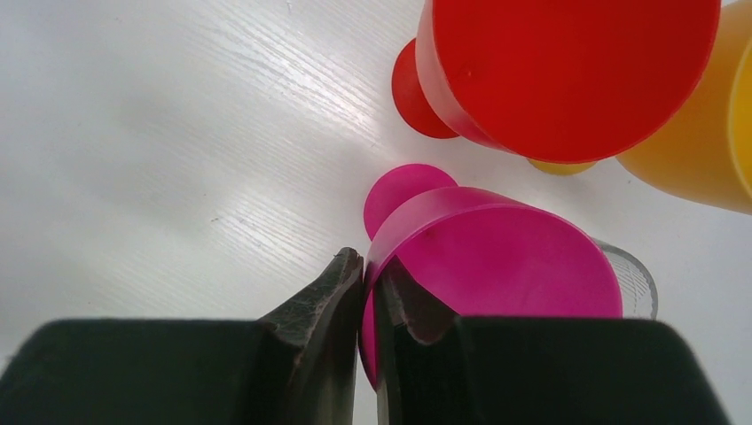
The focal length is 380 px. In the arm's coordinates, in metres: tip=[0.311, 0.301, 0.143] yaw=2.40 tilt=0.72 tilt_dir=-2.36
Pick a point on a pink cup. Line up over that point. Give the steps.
Pink cup: pixel (497, 256)
Where the gripper would land: (366, 257)
Offset right in the picture ≈ 0.057 m
Offset up in the picture ≈ -0.003 m
Picture right, in the arm's axes = (cos(yaw), sin(yaw)) = (cos(2.40), sin(2.40)) = (-0.737, 0.675)
Picture up, in the arm's axes = (-sin(yaw), cos(yaw)) = (-0.675, -0.737)
Move = offset right × picture right + offset up × picture up = 0.057 × (-0.737, 0.675) + (-0.003) × (-0.675, -0.737) = (-0.040, 0.041) m
Goal = tip + move = (0.311, 0.301) + (-0.040, 0.041) = (0.271, 0.342) m
Distance to move = √((-0.040)² + 0.041²) = 0.057 m
Lined up already (within 0.02 m)? 0.057 ≥ 0.02, so no
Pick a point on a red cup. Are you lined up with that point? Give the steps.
Red cup: pixel (549, 79)
Where the gripper would land: (366, 257)
Offset right in the picture ≈ 0.077 m
Offset up in the picture ≈ 0.072 m
Picture right, in the arm's axes = (cos(yaw), sin(yaw)) = (cos(2.40), sin(2.40)) = (-0.737, 0.675)
Picture up, in the arm's axes = (-sin(yaw), cos(yaw)) = (-0.675, -0.737)
Move = offset right × picture right + offset up × picture up = 0.077 × (-0.737, 0.675) + 0.072 × (-0.675, -0.737) = (-0.105, -0.001) m
Goal = tip + move = (0.311, 0.301) + (-0.105, -0.001) = (0.206, 0.300) m
Distance to move = √((-0.105)² + (-0.001)²) = 0.105 m
Lined up (within 0.02 m)? 0.105 ≥ 0.02, so no
